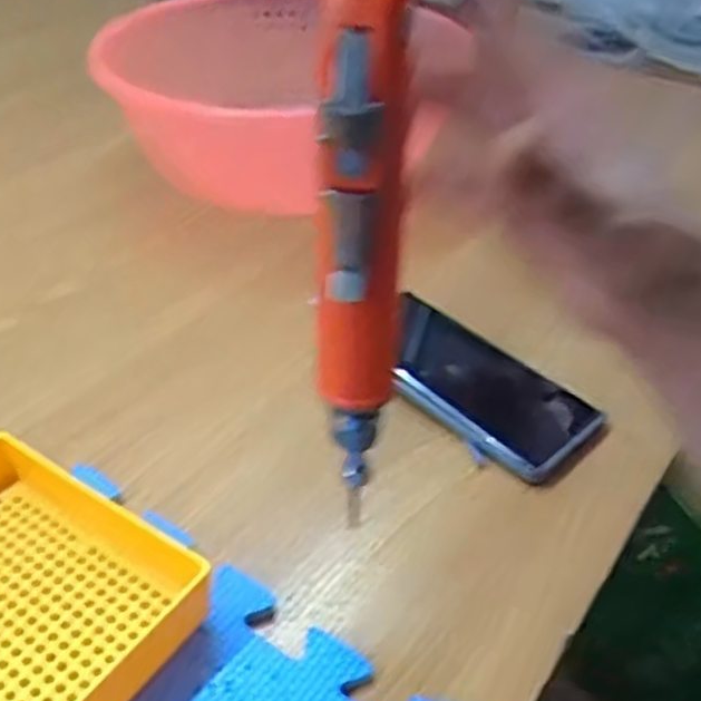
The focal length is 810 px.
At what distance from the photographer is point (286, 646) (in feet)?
1.224

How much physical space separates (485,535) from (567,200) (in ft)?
0.760

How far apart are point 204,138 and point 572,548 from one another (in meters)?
0.413

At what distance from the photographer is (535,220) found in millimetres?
266

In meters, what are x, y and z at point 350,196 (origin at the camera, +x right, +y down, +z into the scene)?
(0.000, -0.051, 0.267)

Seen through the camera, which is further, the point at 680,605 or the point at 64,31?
the point at 64,31

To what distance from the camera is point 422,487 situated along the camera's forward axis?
1.506 feet

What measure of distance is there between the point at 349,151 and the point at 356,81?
0.89 inches

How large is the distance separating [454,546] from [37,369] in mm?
296

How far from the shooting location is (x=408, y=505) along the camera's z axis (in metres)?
0.448

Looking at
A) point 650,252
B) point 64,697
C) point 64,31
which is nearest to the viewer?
point 650,252

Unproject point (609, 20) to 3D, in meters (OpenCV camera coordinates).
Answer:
(0.359, -0.458, 1.133)

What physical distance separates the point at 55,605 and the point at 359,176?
0.243 m

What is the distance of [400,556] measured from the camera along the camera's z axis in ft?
1.377

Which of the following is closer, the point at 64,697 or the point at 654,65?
the point at 64,697

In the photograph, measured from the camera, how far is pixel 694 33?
116.9 cm

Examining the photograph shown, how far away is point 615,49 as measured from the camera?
1216mm

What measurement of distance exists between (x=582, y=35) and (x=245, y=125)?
796 mm

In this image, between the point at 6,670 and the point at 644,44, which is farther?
the point at 644,44

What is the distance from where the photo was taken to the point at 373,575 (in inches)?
16.06

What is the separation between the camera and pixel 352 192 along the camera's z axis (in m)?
0.266

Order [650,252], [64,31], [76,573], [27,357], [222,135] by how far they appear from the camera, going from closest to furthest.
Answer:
[650,252] < [76,573] < [27,357] < [222,135] < [64,31]

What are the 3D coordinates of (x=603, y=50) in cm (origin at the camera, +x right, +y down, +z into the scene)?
(38.1, -45.2, 123.0)
